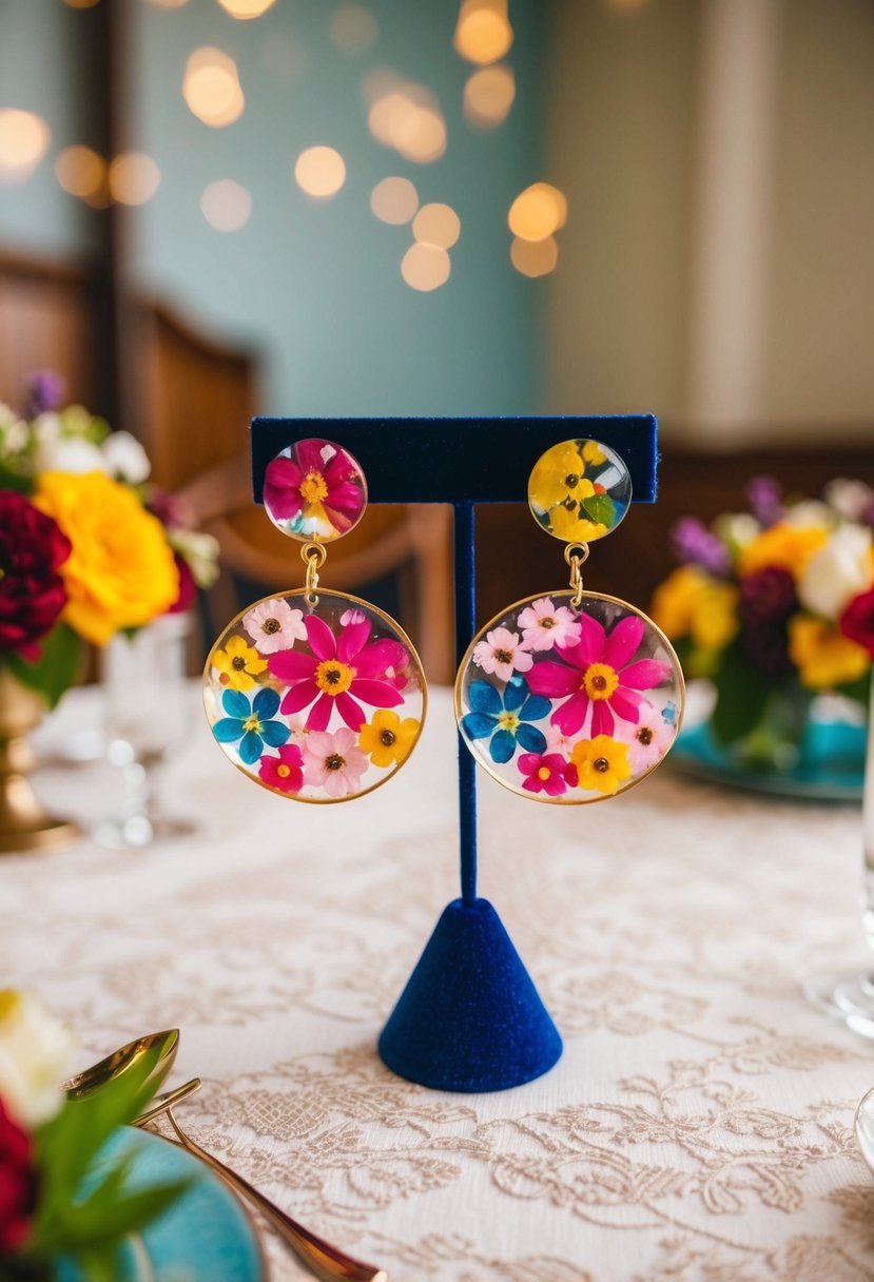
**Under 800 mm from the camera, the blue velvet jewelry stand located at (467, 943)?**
Yes

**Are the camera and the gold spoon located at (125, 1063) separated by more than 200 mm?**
Yes

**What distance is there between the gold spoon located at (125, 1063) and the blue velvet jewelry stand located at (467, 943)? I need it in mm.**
88 mm

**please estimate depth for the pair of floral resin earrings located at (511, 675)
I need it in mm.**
399 mm

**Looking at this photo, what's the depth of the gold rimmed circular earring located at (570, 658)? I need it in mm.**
400 mm

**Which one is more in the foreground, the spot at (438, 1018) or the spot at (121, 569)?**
The spot at (438, 1018)

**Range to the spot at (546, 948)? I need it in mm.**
495 mm

